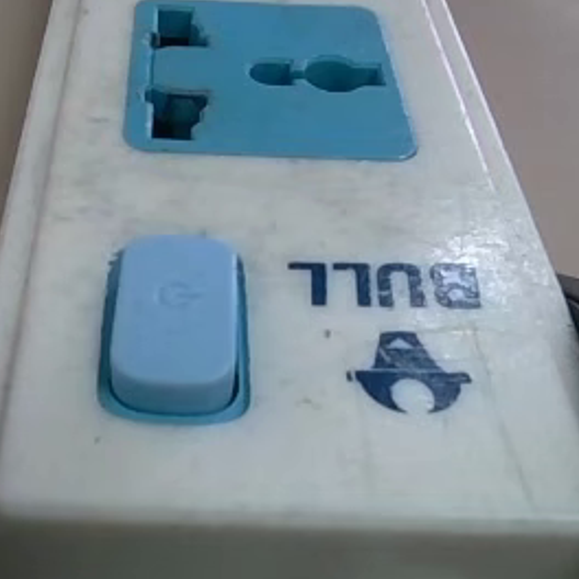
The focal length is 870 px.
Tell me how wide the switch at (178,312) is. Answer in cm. 1.1 centimeters.
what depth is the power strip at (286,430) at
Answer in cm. 7.1 centimeters.
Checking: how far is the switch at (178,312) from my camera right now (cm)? 7.4 centimeters.
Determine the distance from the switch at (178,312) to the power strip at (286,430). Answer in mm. 13 millimeters.
